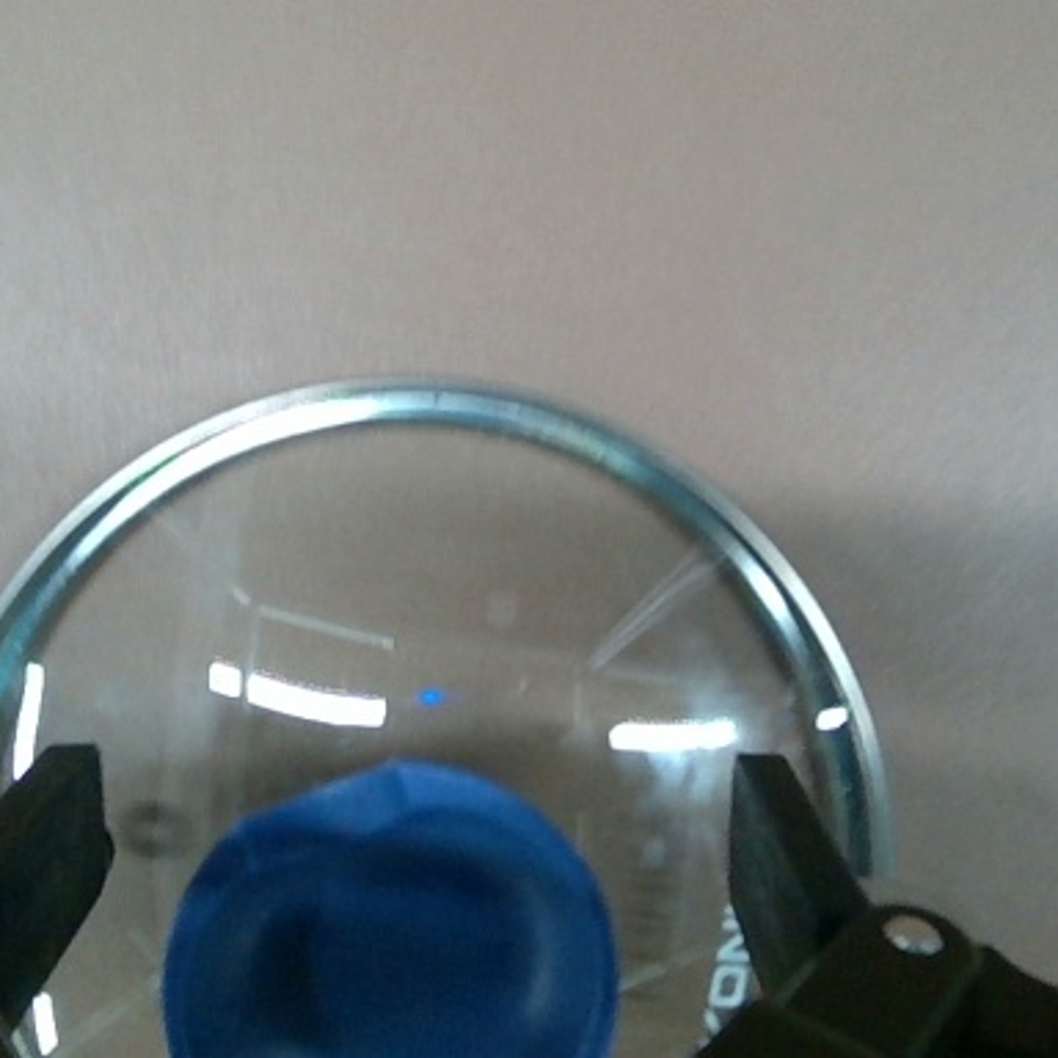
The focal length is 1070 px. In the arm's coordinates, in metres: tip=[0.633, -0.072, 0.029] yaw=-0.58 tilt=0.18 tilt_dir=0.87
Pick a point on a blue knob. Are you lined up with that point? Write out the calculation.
Blue knob: pixel (392, 924)
Going straight down, the gripper lands at: (418, 815)
Offset right in the picture ~ -0.003 m
Offset up in the picture ~ -0.010 m
Picture right, in the arm's axes = (cos(yaw), sin(yaw)) = (cos(-0.58), sin(-0.58)) = (0.836, -0.548)
Picture up, in the arm's axes = (-sin(yaw), cos(yaw)) = (0.548, 0.836)
Move = offset right * picture right + offset up * picture up = -0.003 * (0.836, -0.548) + (-0.010) * (0.548, 0.836) = (-0.008, -0.007) m
Target = tip + move = (0.633, -0.072) + (-0.008, -0.007) = (0.625, -0.079) m
Distance to move = sqrt((-0.008)**2 + (-0.007)**2) = 0.011 m
Lined up (within 0.02 m)? 0.011 < 0.02, so yes
